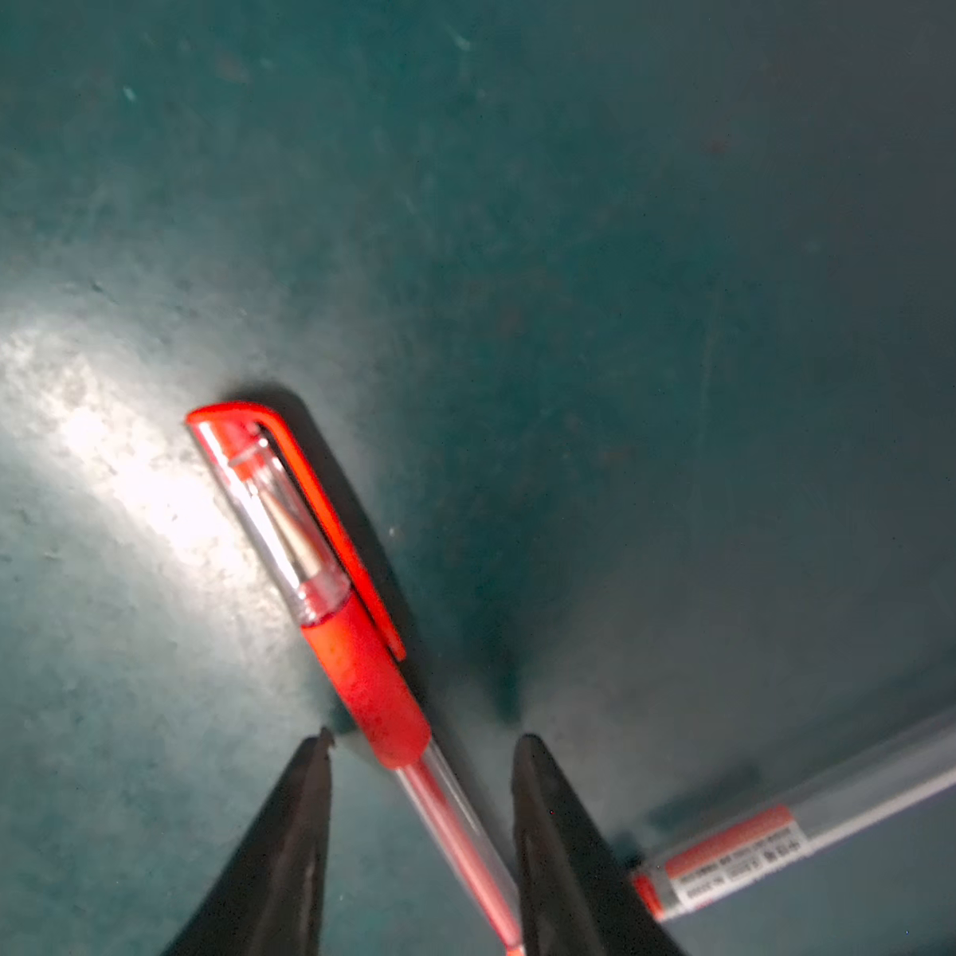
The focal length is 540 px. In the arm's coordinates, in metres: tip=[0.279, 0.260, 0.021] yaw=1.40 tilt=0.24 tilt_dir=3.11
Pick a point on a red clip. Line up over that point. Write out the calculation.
Red clip: pixel (334, 533)
Spot straight below the gripper: (413, 767)
Error right in the image ≈ -0.014 m
Error up in the image ≈ 0.040 m
Image right, in the arm's axes = (cos(yaw), sin(yaw)) = (cos(1.40), sin(1.40)) = (0.170, 0.985)
Image up, in the arm's axes = (-sin(yaw), cos(yaw)) = (-0.985, 0.170)
Move = error right · image right + error up · image up = -0.014 · (0.170, 0.985) + 0.040 · (-0.985, 0.170) = (-0.042, -0.007) m
Target = tip + move = (0.279, 0.260) + (-0.042, -0.007) = (0.237, 0.253) m
Length of the move = √((-0.042)² + (-0.007)²) = 0.043 m
Already lined up (within 0.02 m)? 0.043 ≥ 0.02, so no
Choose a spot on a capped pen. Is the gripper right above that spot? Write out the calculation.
Capped pen: pixel (361, 671)
Spot straight below the gripper: (413, 767)
Error right in the image ≈ -0.009 m
Error up in the image ≈ 0.019 m
Image right, in the arm's axes = (cos(yaw), sin(yaw)) = (cos(1.40), sin(1.40)) = (0.170, 0.985)
Image up, in the arm's axes = (-sin(yaw), cos(yaw)) = (-0.985, 0.170)
Move = error right · image right + error up · image up = -0.009 · (0.170, 0.985) + 0.019 · (-0.985, 0.170) = (-0.020, -0.006) m
Target = tip + move = (0.279, 0.260) + (-0.020, -0.006) = (0.259, 0.254) m
Length of the move = √((-0.020)² + (-0.006)²) = 0.021 m
Lined up (within 0.02 m)? 0.021 ≥ 0.02, so no
